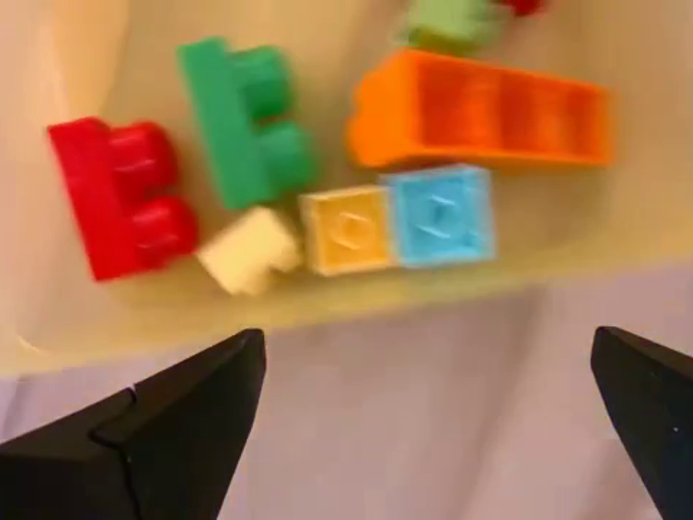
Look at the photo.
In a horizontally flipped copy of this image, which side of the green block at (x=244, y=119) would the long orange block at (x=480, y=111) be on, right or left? left
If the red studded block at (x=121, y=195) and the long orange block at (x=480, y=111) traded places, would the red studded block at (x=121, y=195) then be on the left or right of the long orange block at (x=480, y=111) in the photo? right
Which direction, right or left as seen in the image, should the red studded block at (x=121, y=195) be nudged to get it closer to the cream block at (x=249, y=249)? right
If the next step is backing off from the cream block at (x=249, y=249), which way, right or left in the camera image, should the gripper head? right
